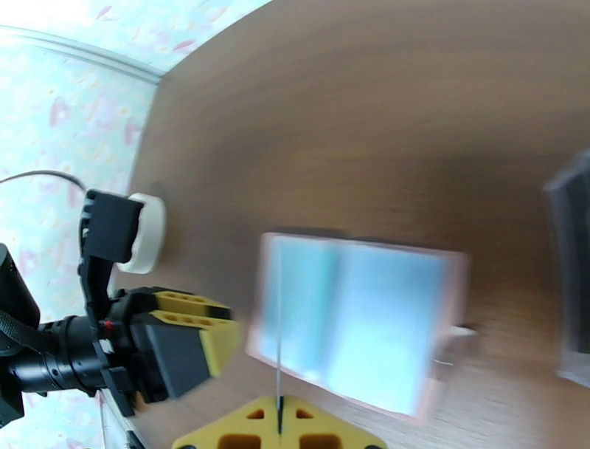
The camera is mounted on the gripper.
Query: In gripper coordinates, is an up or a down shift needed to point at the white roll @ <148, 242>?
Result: down
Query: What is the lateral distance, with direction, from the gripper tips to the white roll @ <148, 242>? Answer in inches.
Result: 7.6 inches to the left
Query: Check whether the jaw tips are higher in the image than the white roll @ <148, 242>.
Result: no
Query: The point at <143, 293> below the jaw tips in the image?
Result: no
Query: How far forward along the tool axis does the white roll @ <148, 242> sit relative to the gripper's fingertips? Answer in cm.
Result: 28.9 centimeters
